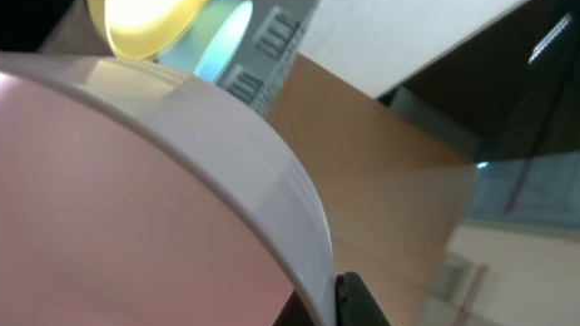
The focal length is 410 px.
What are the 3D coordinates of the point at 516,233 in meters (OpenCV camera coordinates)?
(1.209, 0.378, 2.076)

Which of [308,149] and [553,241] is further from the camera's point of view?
[553,241]

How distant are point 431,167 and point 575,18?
1.532m

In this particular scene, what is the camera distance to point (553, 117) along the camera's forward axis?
6.788ft

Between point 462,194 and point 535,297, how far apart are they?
3.477 feet

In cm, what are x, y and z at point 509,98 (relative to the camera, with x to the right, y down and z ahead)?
(109.6, -32.2, 192.8)

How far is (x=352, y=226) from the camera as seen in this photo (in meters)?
1.169

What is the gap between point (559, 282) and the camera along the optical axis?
1.781 meters

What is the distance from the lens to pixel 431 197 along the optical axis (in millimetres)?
1207

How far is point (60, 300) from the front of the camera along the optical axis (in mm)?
134

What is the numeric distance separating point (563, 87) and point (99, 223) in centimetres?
245.6

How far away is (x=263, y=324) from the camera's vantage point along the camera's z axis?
129mm

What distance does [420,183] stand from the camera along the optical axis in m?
1.205

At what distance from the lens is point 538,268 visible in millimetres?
1902

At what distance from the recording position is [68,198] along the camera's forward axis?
12.5 cm

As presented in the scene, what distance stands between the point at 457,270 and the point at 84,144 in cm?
255.4

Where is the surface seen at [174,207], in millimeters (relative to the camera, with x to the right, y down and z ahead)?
(-36, 14, 133)

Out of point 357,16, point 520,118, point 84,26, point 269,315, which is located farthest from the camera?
point 520,118

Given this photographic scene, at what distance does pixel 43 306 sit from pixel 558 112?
8.081ft

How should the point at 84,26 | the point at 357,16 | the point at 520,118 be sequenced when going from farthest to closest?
the point at 520,118
the point at 357,16
the point at 84,26

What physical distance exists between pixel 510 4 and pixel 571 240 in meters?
1.681

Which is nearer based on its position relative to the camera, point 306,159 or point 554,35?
point 306,159

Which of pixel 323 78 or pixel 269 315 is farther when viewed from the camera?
pixel 323 78
